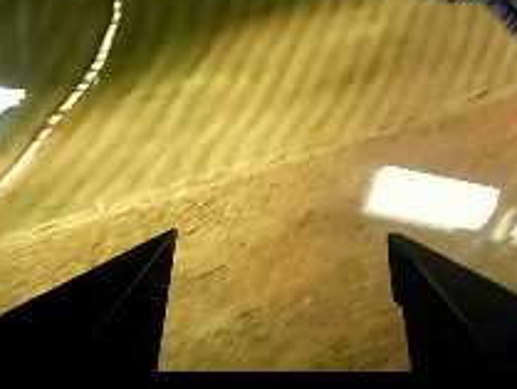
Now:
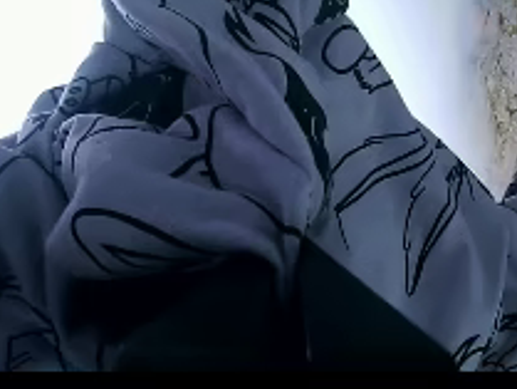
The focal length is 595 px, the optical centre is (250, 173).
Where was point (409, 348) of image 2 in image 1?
on the gripper
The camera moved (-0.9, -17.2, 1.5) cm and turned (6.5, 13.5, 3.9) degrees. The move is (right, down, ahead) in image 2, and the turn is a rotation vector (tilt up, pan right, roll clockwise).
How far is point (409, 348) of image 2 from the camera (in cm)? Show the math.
Match in image 1: it moves with the camera, so can't triangulate
Depth: about 12.3 cm
